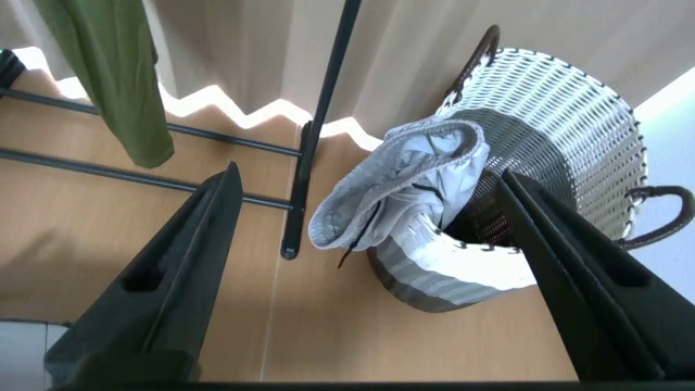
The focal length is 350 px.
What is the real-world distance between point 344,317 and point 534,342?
19.12 inches

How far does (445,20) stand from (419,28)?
5.3cm

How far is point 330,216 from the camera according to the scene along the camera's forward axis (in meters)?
0.479

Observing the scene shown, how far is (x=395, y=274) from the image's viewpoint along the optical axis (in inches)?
25.96

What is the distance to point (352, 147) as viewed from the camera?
98.0 centimetres

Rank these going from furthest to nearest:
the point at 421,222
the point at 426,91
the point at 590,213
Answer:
the point at 426,91
the point at 590,213
the point at 421,222

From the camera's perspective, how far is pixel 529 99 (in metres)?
0.709

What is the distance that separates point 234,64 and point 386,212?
1.953 ft

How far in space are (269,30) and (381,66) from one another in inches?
10.38

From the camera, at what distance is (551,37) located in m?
0.678

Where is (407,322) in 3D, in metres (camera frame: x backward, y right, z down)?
(-0.801, 0.141, 0.279)

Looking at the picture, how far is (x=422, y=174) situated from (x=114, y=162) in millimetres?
705

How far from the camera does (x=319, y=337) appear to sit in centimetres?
73.8

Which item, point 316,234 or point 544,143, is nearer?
point 316,234

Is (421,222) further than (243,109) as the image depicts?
No

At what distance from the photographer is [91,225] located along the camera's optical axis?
71.7 centimetres

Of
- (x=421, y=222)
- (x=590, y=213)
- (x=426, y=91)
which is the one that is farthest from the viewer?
(x=426, y=91)

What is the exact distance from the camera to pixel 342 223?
1.571 ft

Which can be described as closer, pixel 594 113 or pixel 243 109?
pixel 594 113

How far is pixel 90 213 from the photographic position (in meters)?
0.724

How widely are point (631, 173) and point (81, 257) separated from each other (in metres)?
1.010

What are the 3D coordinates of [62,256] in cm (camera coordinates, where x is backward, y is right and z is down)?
(-67.4, -54.0, 11.2)

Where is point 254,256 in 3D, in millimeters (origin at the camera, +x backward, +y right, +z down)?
(-766, -195, 126)
